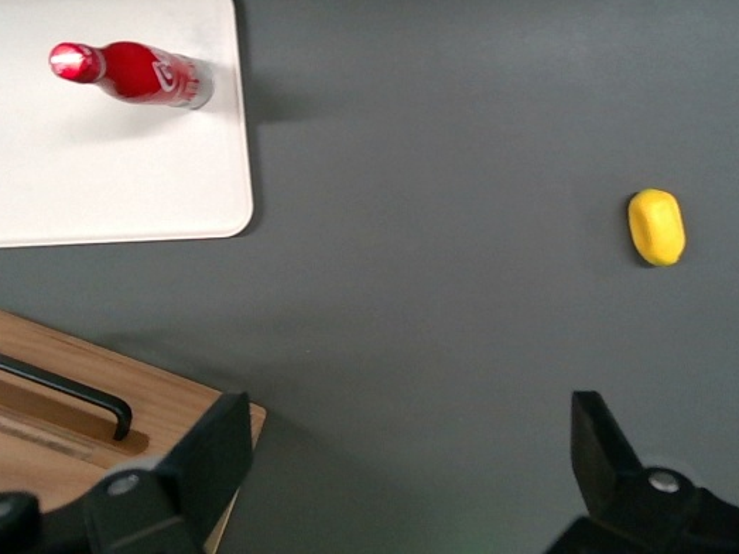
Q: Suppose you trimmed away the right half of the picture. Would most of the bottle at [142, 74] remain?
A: yes
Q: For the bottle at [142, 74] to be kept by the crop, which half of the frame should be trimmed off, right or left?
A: right
